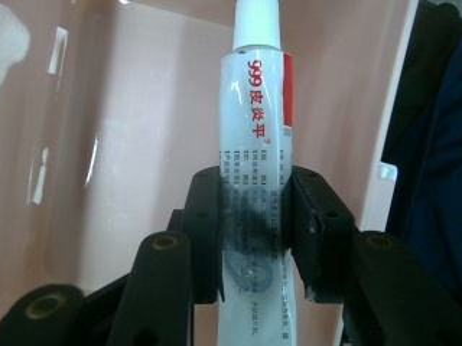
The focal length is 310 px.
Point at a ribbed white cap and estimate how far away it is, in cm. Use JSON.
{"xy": [256, 28], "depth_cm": 9.7}
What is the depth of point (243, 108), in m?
0.097
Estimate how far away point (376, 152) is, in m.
0.114
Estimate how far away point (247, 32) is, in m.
0.098
